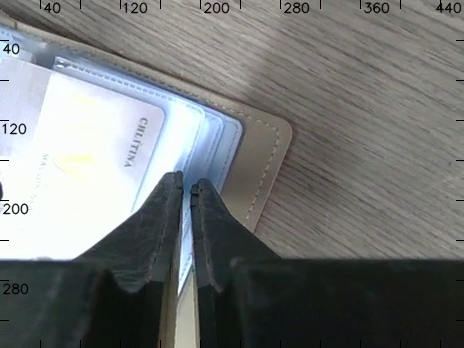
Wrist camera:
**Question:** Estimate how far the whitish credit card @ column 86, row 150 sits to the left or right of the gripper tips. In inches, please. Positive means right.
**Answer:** -1.3

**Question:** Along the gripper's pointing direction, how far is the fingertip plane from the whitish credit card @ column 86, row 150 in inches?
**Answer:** 0.5

